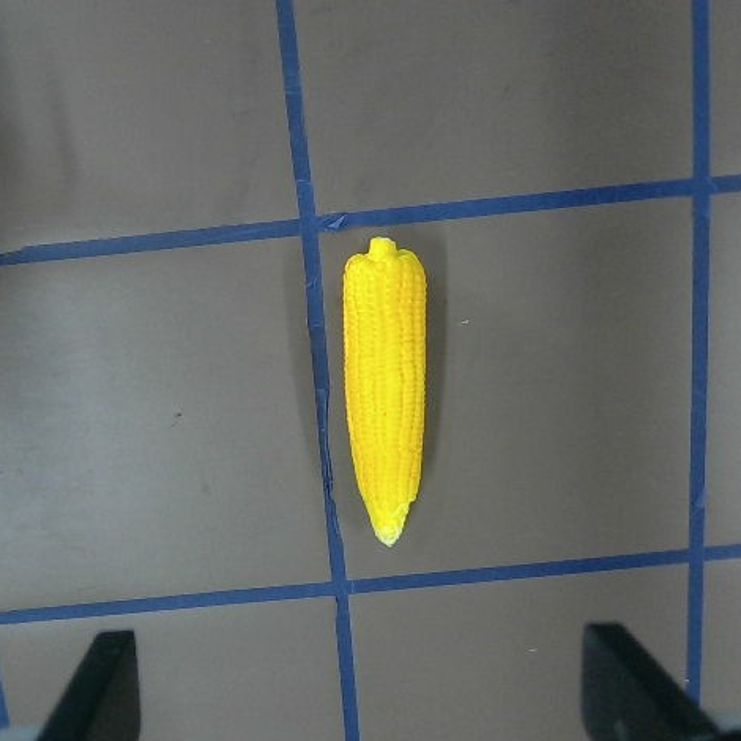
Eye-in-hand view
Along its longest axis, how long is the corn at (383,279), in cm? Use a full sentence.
The real-world length of the corn at (383,279) comes to approximately 18.6 cm.
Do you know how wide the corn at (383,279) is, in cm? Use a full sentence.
A grasp on the corn at (383,279) requires a jaw opening of about 4.6 cm.
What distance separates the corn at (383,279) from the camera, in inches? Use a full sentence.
In this image, the depth of the corn at (383,279) is roughly 15.9 in.
